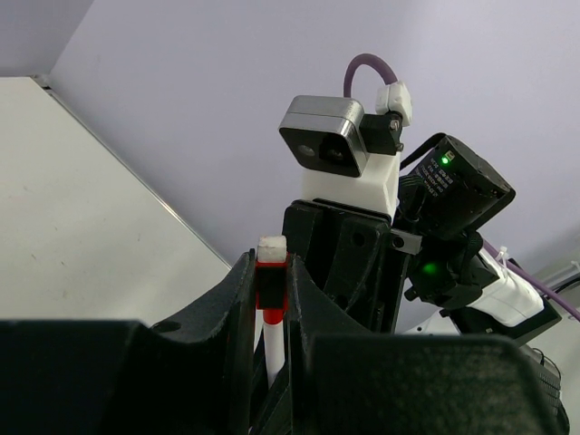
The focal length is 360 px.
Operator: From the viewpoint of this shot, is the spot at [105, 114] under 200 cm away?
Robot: Yes
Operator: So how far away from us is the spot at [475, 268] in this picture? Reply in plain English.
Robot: That's 29.0 cm.
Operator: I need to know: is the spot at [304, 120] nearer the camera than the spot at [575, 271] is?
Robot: Yes
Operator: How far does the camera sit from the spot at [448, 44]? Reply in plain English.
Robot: 61.3 cm.
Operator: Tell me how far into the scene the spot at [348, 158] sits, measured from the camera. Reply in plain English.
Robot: 18.7 cm or so.
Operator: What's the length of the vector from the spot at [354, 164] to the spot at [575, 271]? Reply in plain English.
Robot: approx 76.1 cm
